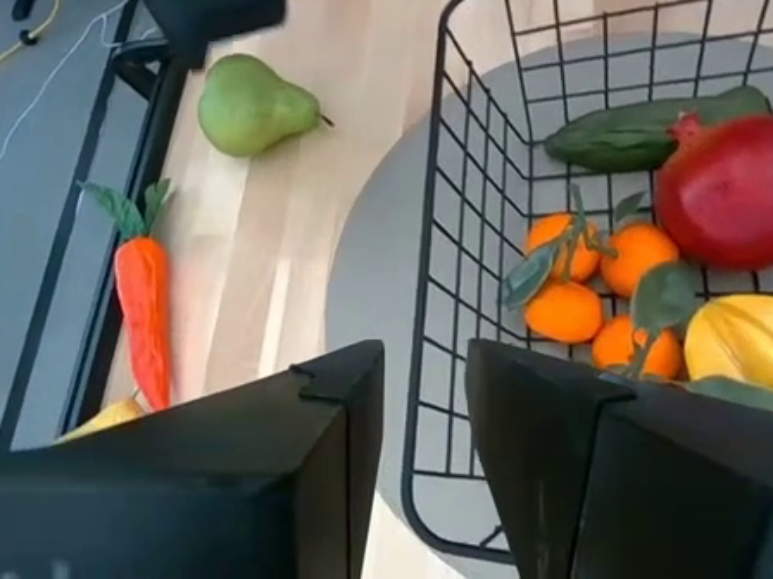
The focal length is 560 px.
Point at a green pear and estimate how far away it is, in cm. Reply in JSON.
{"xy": [257, 111], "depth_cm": 46.5}
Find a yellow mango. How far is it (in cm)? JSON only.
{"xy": [763, 340], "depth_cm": 26.4}
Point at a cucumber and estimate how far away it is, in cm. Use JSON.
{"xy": [615, 140], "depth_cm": 36.4}
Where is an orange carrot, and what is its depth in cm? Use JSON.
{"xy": [138, 254], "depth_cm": 48.7}
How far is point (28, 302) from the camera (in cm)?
213.8
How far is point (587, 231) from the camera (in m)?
0.34
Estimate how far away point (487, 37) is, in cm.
46.3
